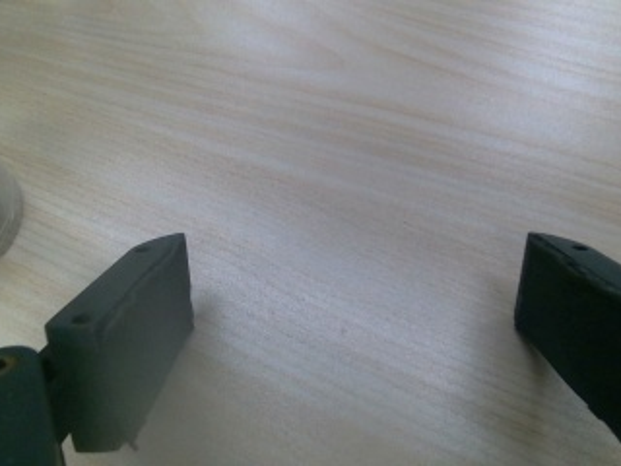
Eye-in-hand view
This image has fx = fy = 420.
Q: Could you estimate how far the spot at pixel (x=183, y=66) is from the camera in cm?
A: About 15.4 cm from the camera.
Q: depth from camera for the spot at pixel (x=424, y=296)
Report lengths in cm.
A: Roughly 11.1 cm from the viewpoint.
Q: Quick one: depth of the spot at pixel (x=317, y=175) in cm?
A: It's about 13.0 cm away.
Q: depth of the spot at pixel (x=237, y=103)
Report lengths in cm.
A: About 14.5 cm.
